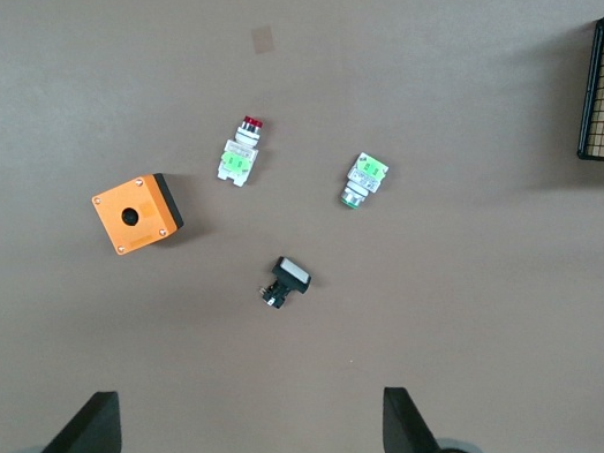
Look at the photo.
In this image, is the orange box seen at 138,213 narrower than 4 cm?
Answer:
no
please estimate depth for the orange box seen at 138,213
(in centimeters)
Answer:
About 52.6 cm from the camera.
